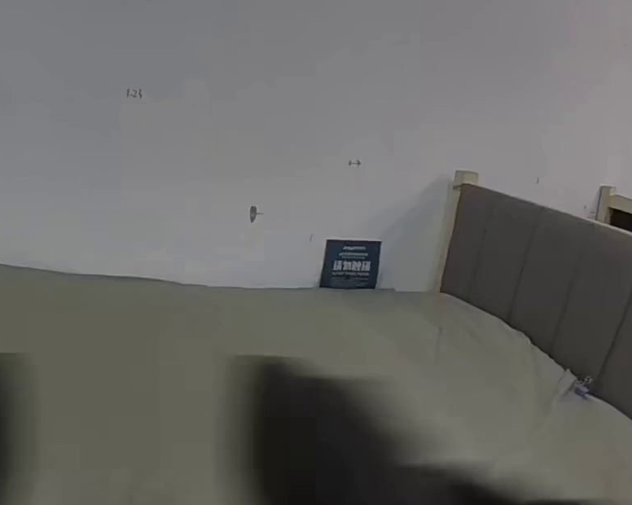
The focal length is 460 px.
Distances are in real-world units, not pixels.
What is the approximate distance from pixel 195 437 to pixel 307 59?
3.090 ft

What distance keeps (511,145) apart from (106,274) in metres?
1.307

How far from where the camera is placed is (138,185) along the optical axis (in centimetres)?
109.1

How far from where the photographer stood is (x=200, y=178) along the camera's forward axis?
1145 millimetres

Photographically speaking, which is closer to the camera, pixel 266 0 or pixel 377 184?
pixel 266 0

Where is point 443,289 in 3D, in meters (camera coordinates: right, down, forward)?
(0.377, 0.115, 1.369)

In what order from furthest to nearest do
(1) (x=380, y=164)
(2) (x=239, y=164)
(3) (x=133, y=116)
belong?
1. (1) (x=380, y=164)
2. (2) (x=239, y=164)
3. (3) (x=133, y=116)

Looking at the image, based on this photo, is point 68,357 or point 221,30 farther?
point 221,30

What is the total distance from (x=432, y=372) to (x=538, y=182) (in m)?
0.992

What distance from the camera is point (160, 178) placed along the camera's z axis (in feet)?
3.631

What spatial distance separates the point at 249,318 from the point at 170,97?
568 millimetres

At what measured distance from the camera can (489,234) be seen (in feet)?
3.954

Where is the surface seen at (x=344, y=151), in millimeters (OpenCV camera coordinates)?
(85, -269, 1266)

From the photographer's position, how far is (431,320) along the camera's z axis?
114.4 cm

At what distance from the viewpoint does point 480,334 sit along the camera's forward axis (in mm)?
1058

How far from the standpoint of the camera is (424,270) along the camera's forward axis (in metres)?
1.480

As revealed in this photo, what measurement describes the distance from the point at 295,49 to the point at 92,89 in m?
0.536

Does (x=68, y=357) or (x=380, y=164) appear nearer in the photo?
(x=68, y=357)

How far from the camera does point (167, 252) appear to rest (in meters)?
1.171

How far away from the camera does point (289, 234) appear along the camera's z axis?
1.278 metres

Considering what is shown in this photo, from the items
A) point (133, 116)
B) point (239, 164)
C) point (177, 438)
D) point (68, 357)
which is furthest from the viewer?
point (239, 164)

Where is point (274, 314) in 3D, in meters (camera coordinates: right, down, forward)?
(-0.091, 0.142, 1.074)

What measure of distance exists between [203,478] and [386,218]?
97.6 centimetres
